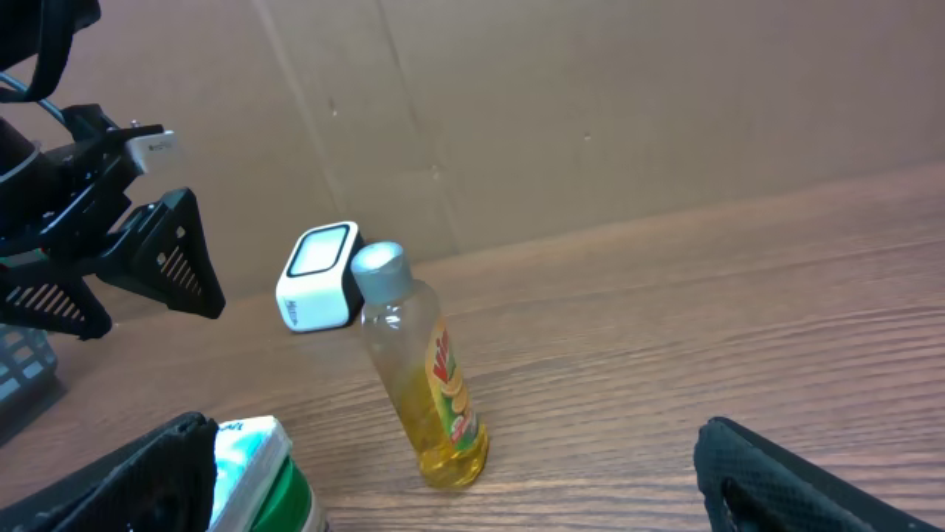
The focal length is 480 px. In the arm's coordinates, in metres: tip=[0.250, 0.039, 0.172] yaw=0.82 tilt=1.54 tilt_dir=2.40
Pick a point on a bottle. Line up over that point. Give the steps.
Bottle: at (405, 333)
Where the gripper would land: below the picture
Gap right in the picture: about -0.058 m
Gap up in the picture: about 0.158 m
Picture right, in the arm's axes = (cos(yaw), sin(yaw)) = (cos(0.82), sin(0.82)) = (0.682, 0.731)
Picture up, in the arm's axes = (-sin(yaw), cos(yaw)) = (-0.731, 0.682)
Move = gap right * picture right + gap up * picture up = -0.058 * (0.682, 0.731) + 0.158 * (-0.731, 0.682) = (-0.155, 0.065) m
Goal = tip + move = (0.250, 0.039) + (-0.155, 0.065) = (0.095, 0.104) m
Length of the move = sqrt((-0.155)^2 + 0.065^2) = 0.168 m
Lined up before moving (within 0.02 m)? 0.168 >= 0.02, so no
